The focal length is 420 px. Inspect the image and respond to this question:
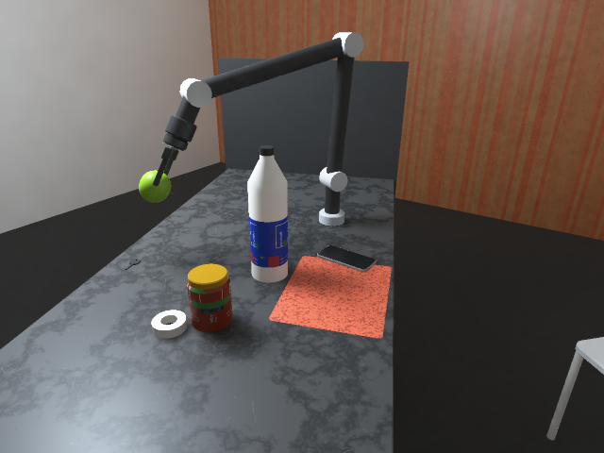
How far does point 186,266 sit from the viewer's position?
3.482ft

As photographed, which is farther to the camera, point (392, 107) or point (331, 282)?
point (392, 107)

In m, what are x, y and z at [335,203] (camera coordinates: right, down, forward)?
(0.101, -0.070, 1.275)

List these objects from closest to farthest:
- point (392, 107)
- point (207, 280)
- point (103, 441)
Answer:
point (103, 441) < point (207, 280) < point (392, 107)

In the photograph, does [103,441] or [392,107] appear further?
[392,107]

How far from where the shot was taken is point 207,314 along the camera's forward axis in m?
0.802

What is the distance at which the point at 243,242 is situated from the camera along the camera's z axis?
1.190 m

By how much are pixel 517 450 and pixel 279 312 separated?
52.99 inches

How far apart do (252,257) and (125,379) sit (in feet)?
1.254

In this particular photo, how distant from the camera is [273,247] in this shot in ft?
3.149

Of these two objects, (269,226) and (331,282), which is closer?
(269,226)

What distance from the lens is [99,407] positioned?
25.95 inches

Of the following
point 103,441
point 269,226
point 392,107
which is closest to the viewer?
point 103,441

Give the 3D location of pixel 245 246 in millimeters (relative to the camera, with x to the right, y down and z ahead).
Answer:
(-154, 56, 1164)

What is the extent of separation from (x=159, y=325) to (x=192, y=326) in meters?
0.062

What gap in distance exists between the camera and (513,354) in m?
2.138

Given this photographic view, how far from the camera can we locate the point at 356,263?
1.063m

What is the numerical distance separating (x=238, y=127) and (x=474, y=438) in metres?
1.574

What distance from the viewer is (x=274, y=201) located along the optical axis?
36.06 inches

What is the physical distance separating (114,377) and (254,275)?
38.0cm

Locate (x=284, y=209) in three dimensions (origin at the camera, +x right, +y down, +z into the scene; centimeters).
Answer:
(-3.9, -3.7, 94.4)

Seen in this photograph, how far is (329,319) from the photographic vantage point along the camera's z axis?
867mm

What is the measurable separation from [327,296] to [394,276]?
77.77 inches
